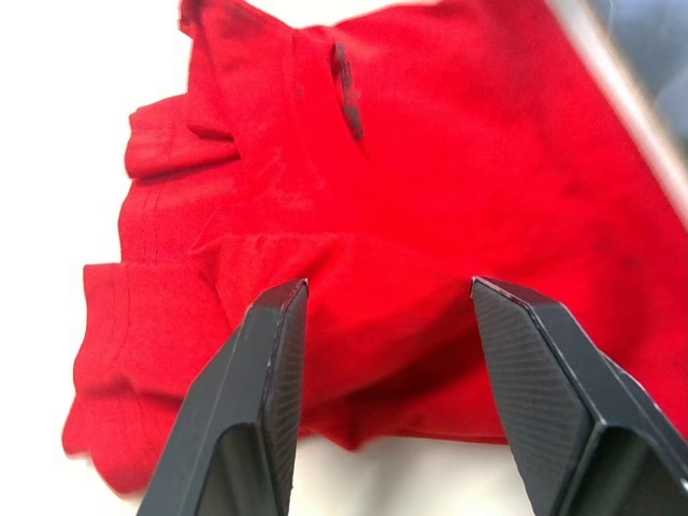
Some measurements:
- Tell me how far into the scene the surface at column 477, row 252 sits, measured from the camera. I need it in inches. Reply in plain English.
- From the viewpoint of this photo, the surface at column 477, row 252 is 4.9 inches away.
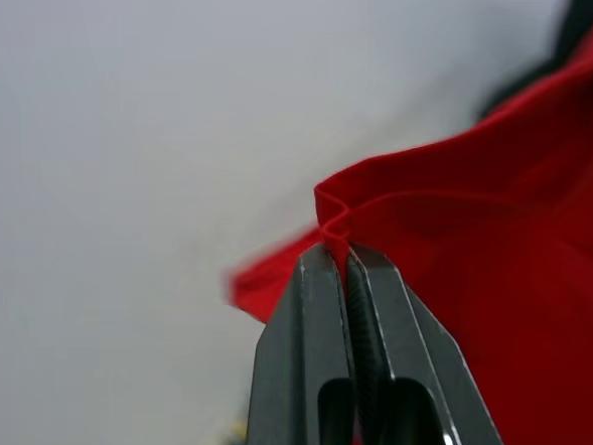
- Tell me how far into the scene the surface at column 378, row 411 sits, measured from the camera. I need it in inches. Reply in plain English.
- From the viewpoint of this photo, the surface at column 378, row 411 is 2.5 inches away.
